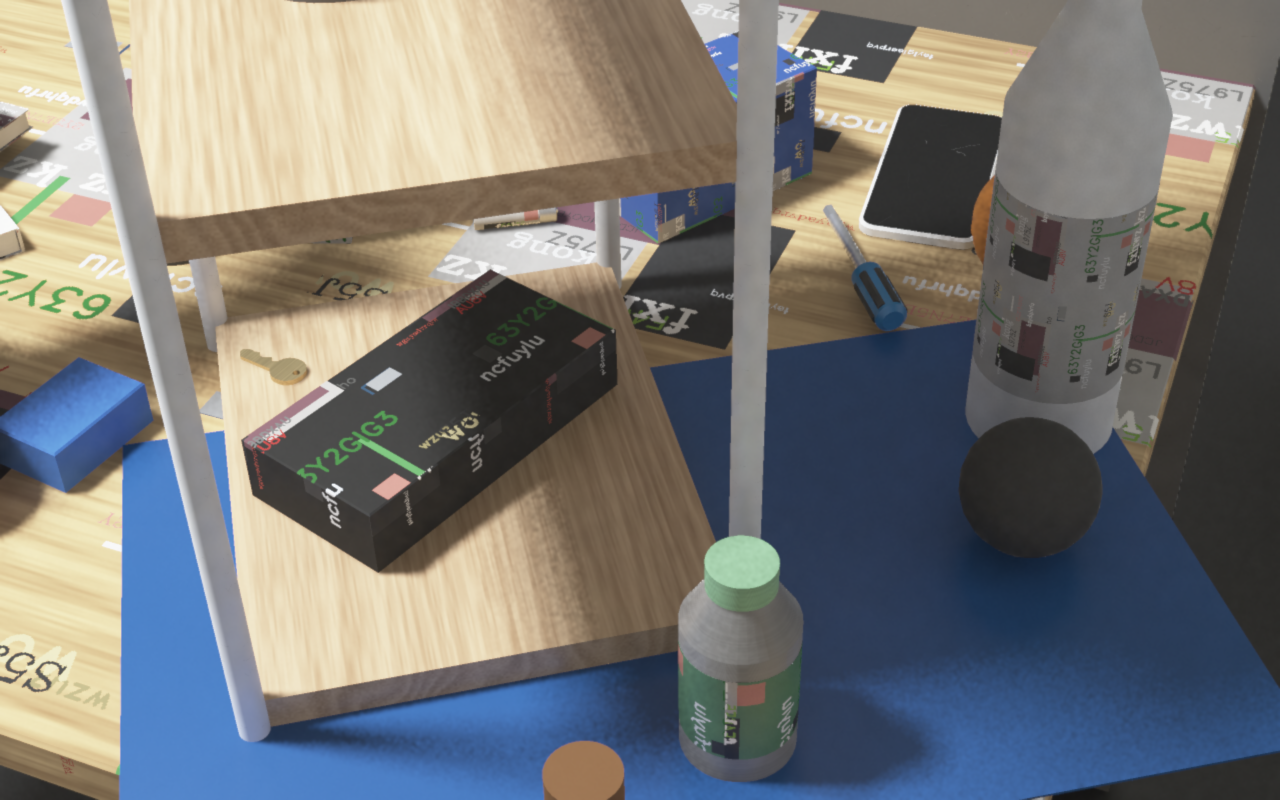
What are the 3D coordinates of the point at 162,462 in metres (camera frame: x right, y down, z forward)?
(-0.246, 0.032, 0.943)

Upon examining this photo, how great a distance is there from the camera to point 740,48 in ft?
2.11

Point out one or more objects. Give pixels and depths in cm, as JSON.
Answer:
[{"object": "key", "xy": [279, 368], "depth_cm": 96.8}, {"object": "bottle", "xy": [739, 664], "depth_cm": 73.1}]

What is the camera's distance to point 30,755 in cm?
81.1

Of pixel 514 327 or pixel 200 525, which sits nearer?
pixel 200 525

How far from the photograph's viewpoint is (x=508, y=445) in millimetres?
897

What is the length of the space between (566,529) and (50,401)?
11.17 inches

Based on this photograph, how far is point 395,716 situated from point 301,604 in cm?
7.2

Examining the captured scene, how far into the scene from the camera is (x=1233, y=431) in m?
2.08

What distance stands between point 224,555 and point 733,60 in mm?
509

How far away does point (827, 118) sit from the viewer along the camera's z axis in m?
1.20

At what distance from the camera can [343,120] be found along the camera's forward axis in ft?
2.25

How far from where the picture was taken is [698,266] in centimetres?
107.0

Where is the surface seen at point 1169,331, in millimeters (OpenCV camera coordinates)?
(294, -38, 1014)

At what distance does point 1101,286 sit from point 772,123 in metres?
0.26

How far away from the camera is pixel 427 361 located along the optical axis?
915 mm

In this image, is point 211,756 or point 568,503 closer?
point 211,756

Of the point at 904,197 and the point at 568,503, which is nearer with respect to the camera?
the point at 568,503
